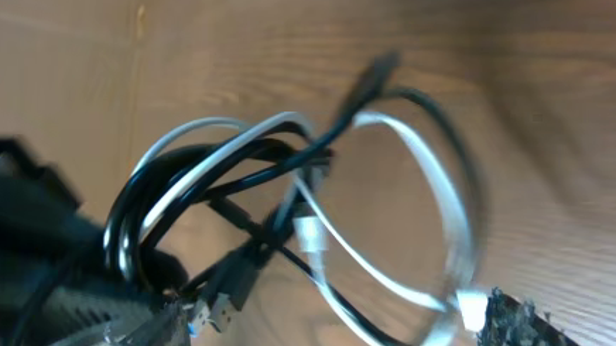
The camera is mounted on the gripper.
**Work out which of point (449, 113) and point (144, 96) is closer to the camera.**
point (449, 113)

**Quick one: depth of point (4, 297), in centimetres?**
15.2 cm

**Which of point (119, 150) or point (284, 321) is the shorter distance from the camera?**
point (284, 321)

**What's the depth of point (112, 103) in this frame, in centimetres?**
96.6 cm

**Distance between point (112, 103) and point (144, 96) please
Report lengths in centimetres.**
8.6 cm

